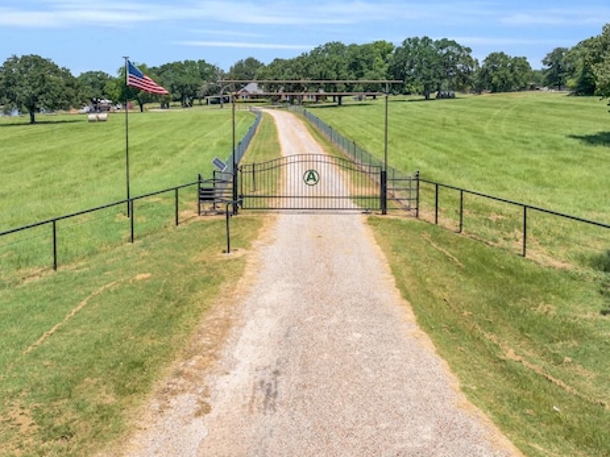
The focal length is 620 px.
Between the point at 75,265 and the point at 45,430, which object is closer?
the point at 45,430

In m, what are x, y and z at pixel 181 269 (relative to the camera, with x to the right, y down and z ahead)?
(-2.91, 0.96, 14.66)

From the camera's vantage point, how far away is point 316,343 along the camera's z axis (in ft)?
34.1

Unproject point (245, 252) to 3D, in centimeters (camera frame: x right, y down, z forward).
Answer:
(-154, 62, 1620)

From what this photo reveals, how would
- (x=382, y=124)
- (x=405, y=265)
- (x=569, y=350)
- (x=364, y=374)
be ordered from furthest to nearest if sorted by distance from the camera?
(x=382, y=124), (x=405, y=265), (x=569, y=350), (x=364, y=374)

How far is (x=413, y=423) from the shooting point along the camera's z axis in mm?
7761

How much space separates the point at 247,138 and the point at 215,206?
2125 cm

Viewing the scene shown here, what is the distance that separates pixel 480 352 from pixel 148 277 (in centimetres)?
762

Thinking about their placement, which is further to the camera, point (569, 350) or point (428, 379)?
point (569, 350)

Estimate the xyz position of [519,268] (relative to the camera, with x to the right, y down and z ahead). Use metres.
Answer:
(5.54, 1.02, 15.84)

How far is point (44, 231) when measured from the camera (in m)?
22.2

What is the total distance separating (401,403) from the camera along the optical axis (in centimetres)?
828

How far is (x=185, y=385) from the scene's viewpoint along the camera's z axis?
8891mm

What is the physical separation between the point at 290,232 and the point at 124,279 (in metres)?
5.97

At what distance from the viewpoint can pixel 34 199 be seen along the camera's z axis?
29489mm

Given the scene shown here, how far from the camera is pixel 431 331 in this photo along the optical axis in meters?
11.0

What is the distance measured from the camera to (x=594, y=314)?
42.1ft

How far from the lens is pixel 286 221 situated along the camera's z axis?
20.3m

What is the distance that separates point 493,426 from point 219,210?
16.0 m

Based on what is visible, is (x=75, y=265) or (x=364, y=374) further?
(x=75, y=265)

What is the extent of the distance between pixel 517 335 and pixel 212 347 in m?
5.56

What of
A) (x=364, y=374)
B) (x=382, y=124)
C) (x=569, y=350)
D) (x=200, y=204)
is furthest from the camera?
(x=382, y=124)

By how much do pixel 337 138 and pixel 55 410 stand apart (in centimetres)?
3820
